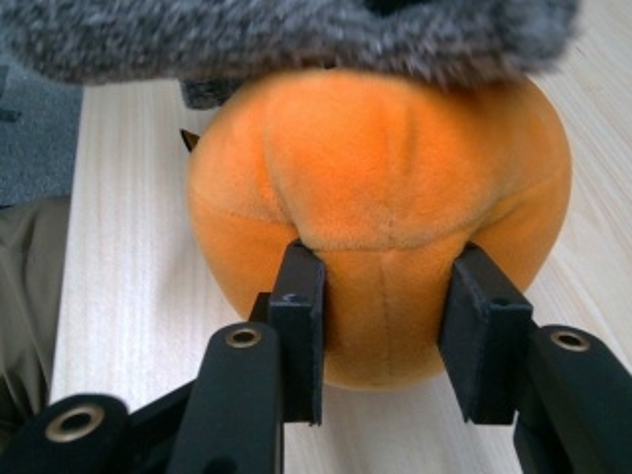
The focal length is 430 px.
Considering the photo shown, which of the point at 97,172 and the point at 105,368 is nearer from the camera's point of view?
the point at 105,368

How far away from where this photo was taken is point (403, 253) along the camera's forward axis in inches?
3.18

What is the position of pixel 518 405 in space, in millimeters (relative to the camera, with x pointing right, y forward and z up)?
(35, 73, -30)

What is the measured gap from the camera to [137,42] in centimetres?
10.2

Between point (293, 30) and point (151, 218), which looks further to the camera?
point (151, 218)

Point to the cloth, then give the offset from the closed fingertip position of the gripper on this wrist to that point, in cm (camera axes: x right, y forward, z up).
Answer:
[285,34], offset (-2.0, -3.3, 4.4)

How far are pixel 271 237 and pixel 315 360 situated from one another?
2.9cm

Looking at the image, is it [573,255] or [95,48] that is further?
[573,255]

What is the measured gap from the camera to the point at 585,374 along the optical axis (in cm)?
5.9

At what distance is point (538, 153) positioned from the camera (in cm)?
8.9

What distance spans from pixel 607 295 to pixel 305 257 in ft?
0.593

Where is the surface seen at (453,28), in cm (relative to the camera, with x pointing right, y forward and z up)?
(2.5, 7.8, 3.9)

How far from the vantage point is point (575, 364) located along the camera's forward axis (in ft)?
0.200

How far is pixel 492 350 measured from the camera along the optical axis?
0.234 feet

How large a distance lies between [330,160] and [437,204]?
0.021 metres

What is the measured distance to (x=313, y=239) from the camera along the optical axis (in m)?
0.083

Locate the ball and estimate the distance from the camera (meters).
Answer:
[374, 157], 0.075 meters

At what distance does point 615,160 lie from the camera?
250 mm

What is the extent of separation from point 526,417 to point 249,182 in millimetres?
66
